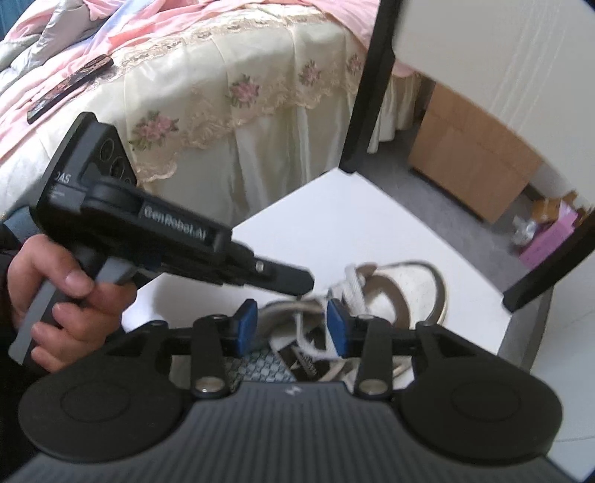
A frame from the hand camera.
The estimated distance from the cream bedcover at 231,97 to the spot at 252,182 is 169 mm.
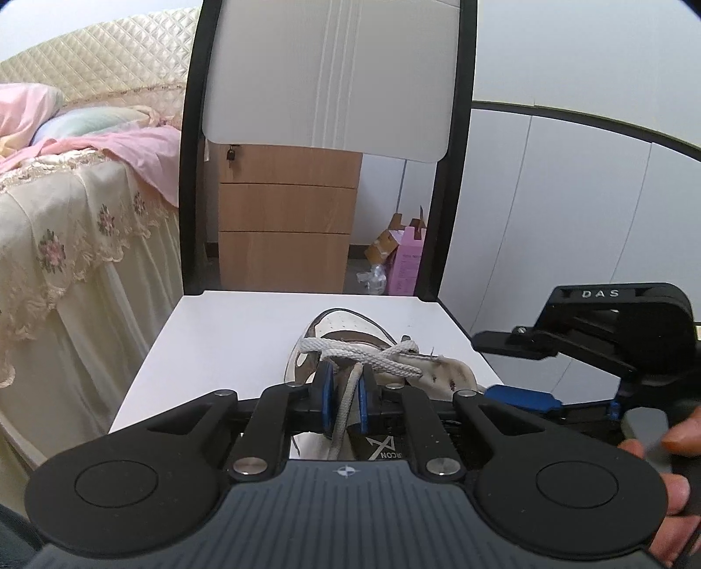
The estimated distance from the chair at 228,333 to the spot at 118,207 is 351 mm.
